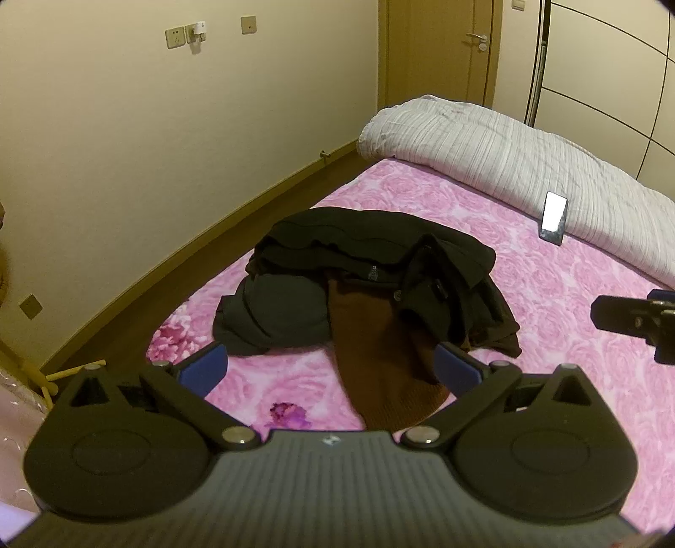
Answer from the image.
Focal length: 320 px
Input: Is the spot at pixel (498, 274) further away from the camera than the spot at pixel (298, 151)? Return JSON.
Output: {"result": false}
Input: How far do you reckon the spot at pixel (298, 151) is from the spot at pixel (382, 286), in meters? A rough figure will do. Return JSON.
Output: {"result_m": 1.5}
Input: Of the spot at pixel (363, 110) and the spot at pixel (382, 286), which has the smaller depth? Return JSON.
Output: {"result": "spot at pixel (382, 286)"}
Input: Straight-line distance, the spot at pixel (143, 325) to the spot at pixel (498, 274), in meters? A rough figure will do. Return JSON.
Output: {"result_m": 1.4}
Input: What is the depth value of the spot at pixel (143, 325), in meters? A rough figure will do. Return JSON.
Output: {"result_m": 1.2}
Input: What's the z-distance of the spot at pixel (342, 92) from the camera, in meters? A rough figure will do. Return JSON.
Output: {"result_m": 1.8}
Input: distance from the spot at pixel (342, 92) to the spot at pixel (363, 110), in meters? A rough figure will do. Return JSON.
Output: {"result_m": 0.3}
